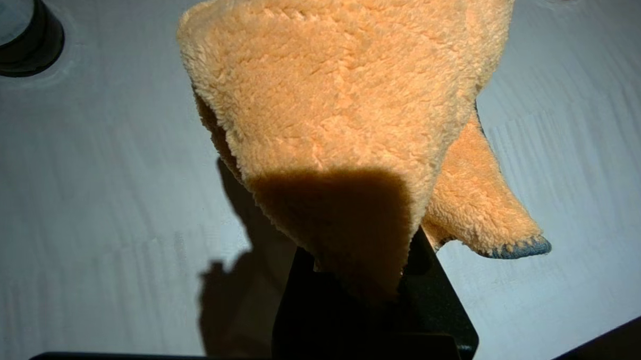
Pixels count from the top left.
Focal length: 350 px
1. How far do you reckon pixel (133, 282) is from the tabletop @ (89, 173)? Answer in cm.
9 centimetres.
2. So how far is pixel (550, 189) from pixel (135, 193)? Answer in cm.
37 centimetres.
3. Checking: how far is the tabletop @ (89, 173) from my camera right now? Answer in cm.
28 centimetres.
4. Quick check: how far is pixel (534, 294) from pixel (112, 302)? Answer in cm.
35 centimetres.
5. Find which of pixel (534, 294) and pixel (133, 282) lies farther from the camera.
Pixel (534, 294).
